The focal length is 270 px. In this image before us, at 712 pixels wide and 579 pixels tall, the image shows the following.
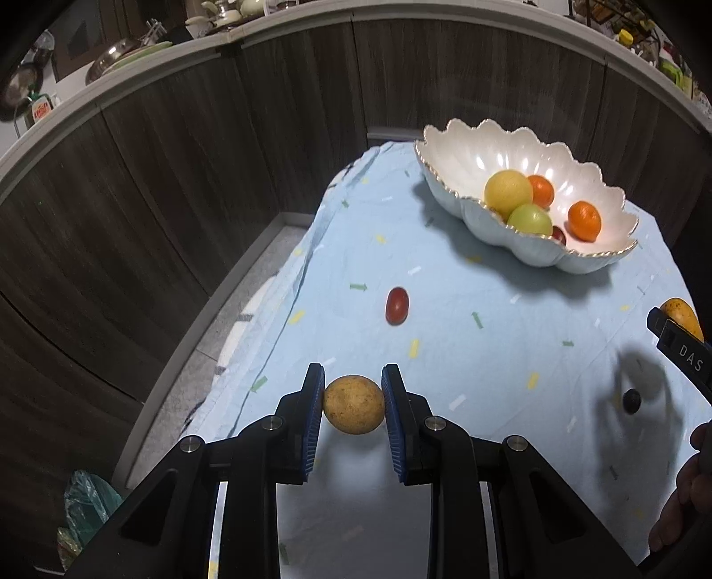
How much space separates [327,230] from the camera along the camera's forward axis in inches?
10.84

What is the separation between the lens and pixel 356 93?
54.6 centimetres

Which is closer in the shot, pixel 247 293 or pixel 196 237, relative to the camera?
pixel 196 237

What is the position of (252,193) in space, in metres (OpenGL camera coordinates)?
(-0.340, 0.373, -0.837)

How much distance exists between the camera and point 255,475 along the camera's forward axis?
0.171ft

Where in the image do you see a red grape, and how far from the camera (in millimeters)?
(397, 304), 204 millimeters

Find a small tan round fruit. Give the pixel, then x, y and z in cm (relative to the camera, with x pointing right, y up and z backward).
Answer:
(354,404), at (0.1, -3.8, -9.8)

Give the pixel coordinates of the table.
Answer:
[467,356]

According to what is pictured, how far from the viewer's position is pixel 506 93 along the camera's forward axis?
1.321ft

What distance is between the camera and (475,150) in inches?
12.53

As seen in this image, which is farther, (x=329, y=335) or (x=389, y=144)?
(x=389, y=144)

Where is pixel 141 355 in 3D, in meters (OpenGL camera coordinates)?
(-0.565, -0.142, -0.565)

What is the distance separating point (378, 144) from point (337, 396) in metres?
0.727

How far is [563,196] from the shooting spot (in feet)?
0.918

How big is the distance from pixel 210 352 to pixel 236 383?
0.692m

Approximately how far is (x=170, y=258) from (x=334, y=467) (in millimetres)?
690

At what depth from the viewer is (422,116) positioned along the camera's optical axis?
0.542 metres

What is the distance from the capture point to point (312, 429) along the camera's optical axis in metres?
0.081

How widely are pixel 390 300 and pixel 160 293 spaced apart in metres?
0.664

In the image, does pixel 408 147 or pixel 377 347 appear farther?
pixel 408 147
